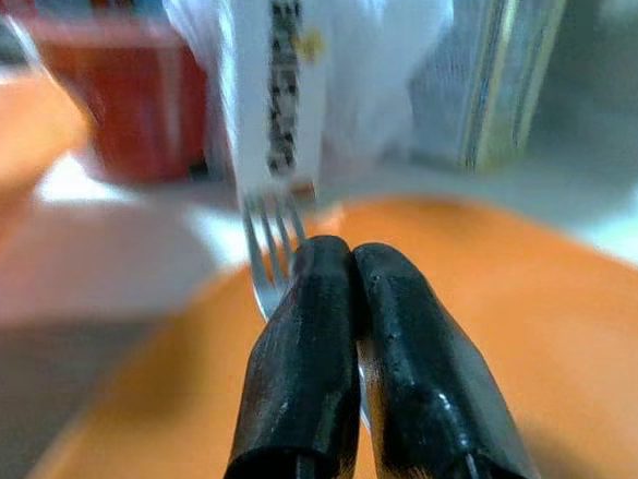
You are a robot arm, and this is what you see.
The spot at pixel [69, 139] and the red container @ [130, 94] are 2.9 inches apart.
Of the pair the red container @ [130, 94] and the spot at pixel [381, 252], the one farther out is the red container @ [130, 94].
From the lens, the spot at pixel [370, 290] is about 3.1 inches away.
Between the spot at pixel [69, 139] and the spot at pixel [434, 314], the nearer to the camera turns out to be the spot at pixel [434, 314].
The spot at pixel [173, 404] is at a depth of 4.7 inches.
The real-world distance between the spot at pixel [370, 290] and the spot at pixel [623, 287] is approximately 5.6 inches.
